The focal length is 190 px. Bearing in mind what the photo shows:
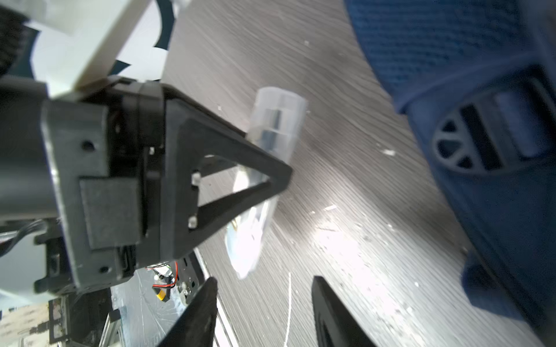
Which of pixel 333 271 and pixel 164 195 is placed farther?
pixel 333 271

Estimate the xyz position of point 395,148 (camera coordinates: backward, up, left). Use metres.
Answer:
(-0.132, 0.016, -0.087)

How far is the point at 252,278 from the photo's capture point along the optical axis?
0.735 ft

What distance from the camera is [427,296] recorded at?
0.121 metres

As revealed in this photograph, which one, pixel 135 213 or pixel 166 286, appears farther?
pixel 166 286

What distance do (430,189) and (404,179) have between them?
14mm

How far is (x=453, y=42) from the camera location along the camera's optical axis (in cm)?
7.9

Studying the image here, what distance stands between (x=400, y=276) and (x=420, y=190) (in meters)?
0.055

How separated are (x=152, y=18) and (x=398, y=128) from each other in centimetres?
47.8

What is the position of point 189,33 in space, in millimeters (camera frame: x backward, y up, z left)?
(-317, 216, 126)

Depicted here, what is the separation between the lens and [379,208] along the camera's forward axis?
138 mm

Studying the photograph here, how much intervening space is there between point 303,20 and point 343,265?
7.99 inches

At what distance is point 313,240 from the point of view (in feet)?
0.566

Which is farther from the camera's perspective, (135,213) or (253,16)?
(253,16)

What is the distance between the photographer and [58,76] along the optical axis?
0.069 meters

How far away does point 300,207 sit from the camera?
0.595 ft

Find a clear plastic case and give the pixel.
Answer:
[271, 135]

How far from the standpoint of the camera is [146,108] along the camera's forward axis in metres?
0.080
